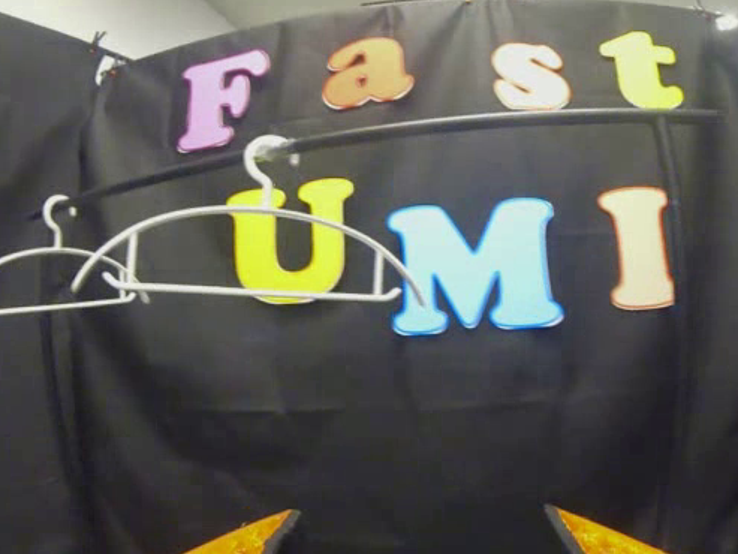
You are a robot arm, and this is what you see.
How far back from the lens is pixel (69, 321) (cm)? 117
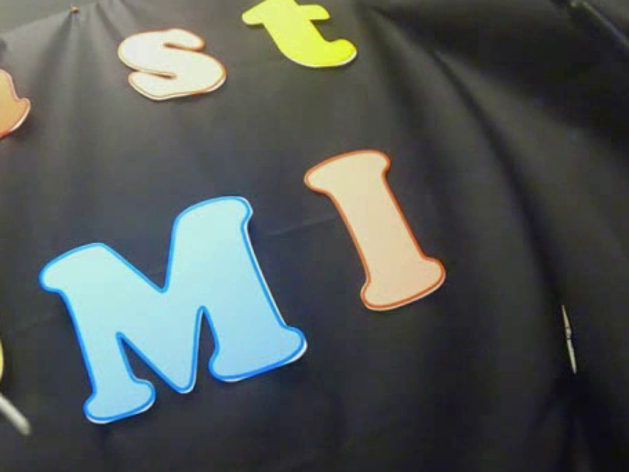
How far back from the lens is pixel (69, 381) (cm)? 56
